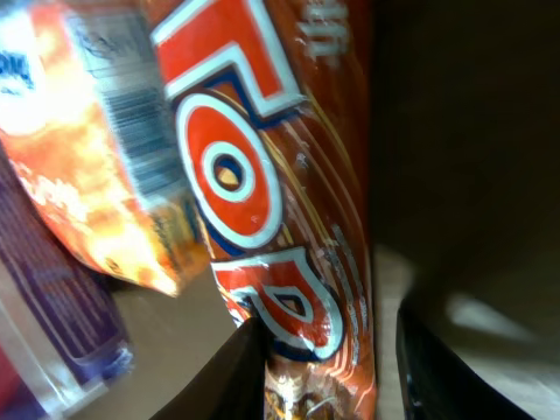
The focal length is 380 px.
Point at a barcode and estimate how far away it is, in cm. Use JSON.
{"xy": [134, 109], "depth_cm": 9.0}
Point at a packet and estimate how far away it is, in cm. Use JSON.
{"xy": [41, 351], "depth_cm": 11.0}
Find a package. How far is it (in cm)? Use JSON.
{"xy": [264, 58], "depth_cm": 6.7}
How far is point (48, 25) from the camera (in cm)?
8.0
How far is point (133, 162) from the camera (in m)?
0.093
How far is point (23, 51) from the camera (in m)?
0.085
